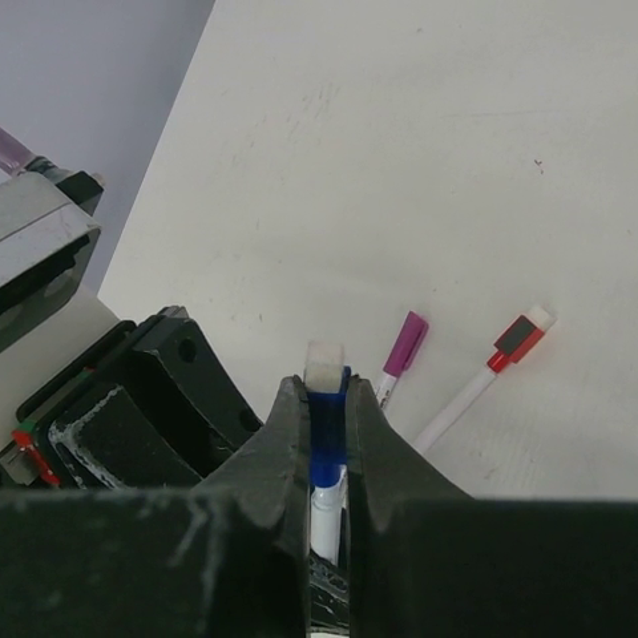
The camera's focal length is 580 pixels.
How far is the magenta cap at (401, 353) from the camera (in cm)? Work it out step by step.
Physical size: about 4.1 cm
Edge pixels: (391, 375), (420, 317)
Size in the image = sqrt((420 - 391)^2 + (375 - 317)^2) = 65 px
Depth = focal length * physical size / size in the image = 580 * 4.1 / 65 = 36.6 cm
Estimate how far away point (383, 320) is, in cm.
38.7
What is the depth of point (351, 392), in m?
0.131
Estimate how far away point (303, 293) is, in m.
0.445
